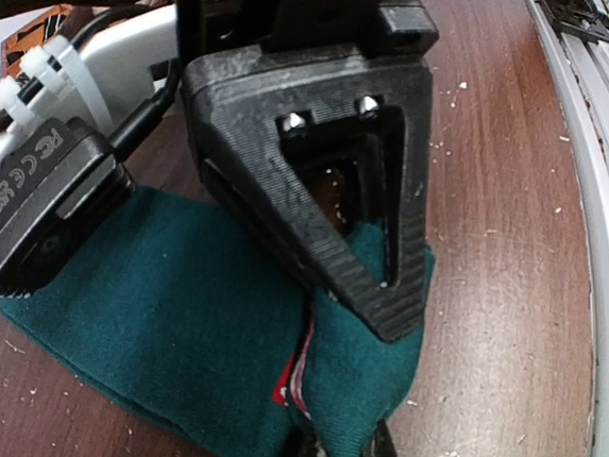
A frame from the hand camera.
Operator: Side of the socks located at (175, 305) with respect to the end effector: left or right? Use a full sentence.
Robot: The socks located at (175, 305) lies to the gripper's left.
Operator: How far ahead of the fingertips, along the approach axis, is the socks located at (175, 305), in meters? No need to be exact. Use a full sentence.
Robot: Only counting the approach direction, the socks located at (175, 305) is forward of the fingertip plane by 0.04 m.
